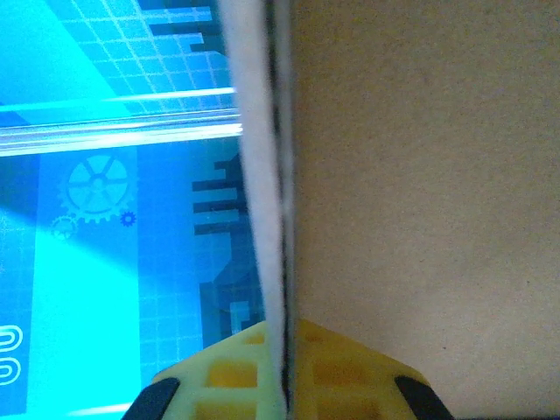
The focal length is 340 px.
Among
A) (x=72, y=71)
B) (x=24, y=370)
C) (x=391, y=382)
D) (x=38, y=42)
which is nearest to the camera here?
(x=391, y=382)

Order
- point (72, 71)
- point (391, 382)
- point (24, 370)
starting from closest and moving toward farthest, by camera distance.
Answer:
point (391, 382) < point (72, 71) < point (24, 370)

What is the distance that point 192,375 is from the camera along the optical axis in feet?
0.211

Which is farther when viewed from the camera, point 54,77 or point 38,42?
point 54,77

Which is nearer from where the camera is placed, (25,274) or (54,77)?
(54,77)

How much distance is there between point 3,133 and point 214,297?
51.2 centimetres

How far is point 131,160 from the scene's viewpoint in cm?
67.3

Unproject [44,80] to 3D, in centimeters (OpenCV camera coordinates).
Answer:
(-37.3, -21.0, 53.3)

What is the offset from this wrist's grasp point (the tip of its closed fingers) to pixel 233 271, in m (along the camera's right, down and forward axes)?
(-0.089, 0.072, 0.535)

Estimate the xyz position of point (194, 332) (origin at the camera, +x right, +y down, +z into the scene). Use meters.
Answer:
(-0.153, 0.209, 0.602)

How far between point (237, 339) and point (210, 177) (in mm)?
612

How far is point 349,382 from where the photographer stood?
69 mm

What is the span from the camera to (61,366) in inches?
22.94

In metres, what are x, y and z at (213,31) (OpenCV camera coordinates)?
(-0.094, -0.253, 0.473)

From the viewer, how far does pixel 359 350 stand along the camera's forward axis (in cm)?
7.3

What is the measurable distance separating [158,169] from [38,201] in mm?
234

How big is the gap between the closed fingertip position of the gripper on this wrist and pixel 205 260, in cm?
55.9

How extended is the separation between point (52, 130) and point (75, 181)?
106mm

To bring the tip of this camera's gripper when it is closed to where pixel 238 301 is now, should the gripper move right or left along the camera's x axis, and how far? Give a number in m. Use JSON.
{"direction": "left", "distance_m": 0.078}

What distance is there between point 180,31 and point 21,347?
587 millimetres

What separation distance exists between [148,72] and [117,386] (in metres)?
0.525

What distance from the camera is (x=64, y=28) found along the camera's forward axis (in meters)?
0.445

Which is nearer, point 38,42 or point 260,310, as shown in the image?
point 38,42

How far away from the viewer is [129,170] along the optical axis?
26.28 inches

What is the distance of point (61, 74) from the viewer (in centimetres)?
52.7

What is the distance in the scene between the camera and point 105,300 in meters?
0.610

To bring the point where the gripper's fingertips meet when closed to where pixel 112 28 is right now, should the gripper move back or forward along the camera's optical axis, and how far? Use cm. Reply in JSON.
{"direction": "forward", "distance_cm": 35.9}
